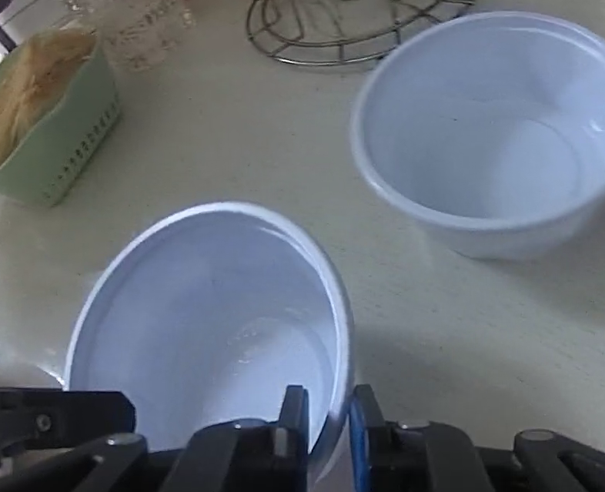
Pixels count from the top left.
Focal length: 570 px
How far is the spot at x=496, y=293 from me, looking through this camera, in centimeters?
approx. 22.0 cm
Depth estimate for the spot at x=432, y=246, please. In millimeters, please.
approx. 242 mm
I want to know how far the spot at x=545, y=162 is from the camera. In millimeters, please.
approx. 239 mm
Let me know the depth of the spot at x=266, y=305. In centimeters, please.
approx. 18.5 cm
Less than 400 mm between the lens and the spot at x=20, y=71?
yep
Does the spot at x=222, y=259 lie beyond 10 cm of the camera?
yep
